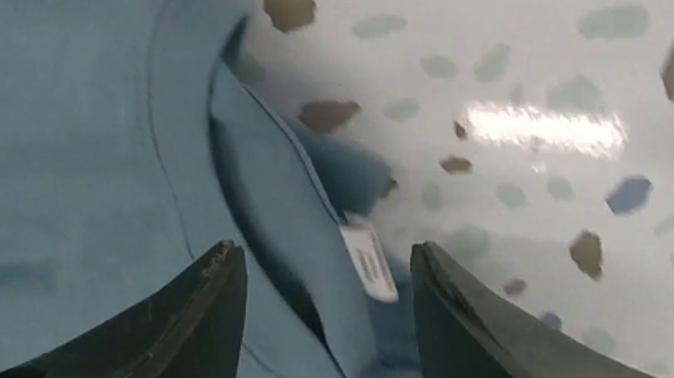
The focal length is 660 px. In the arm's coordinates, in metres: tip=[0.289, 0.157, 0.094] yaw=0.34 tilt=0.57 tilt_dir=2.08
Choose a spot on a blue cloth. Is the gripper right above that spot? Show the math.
Blue cloth: at (25, 131)
Where the gripper would land: (352, 158)
Error right in the picture ≈ -0.119 m
Error up in the picture ≈ 0.006 m
Picture right, in the arm's axes = (cos(yaw), sin(yaw)) = (cos(0.34), sin(0.34)) = (0.943, 0.333)
Picture up, in the arm's axes = (-sin(yaw), cos(yaw)) = (-0.333, 0.943)
Move = error right * picture right + error up * picture up = -0.119 * (0.943, 0.333) + 0.006 * (-0.333, 0.943) = (-0.114, -0.034) m
Target = tip + move = (0.289, 0.157) + (-0.114, -0.034) = (0.175, 0.123) m
Length of the move = sqrt((-0.114)^2 + (-0.034)^2) = 0.119 m
Lined up (within 0.02 m)? 0.119 >= 0.02, so no
